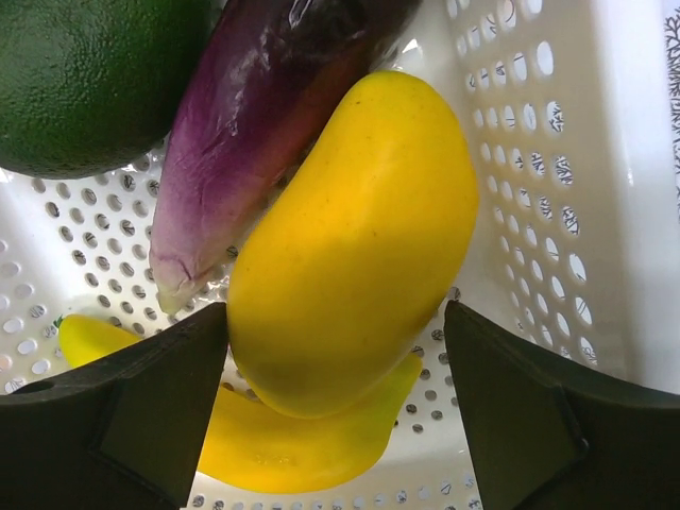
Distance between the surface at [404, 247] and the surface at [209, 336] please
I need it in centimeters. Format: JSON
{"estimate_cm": 6.5}
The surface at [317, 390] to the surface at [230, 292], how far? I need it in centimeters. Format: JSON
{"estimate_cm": 4.1}
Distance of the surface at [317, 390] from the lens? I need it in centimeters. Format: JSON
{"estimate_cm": 12.8}
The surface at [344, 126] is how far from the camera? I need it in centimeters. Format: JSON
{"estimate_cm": 11.2}
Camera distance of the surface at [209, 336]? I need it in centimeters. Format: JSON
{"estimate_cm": 12.8}
